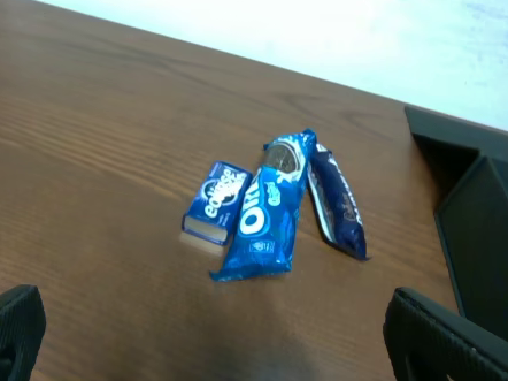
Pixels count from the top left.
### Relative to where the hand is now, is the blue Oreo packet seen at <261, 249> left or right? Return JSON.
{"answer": "right"}

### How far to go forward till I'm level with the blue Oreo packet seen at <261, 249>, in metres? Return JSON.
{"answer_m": 0.144}

